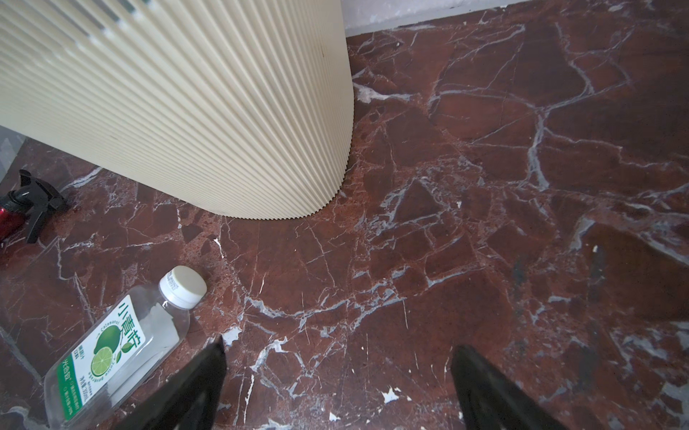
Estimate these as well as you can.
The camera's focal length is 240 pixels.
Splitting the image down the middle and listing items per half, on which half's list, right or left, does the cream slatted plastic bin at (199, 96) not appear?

Right

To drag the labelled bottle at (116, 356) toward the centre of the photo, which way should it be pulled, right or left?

Right

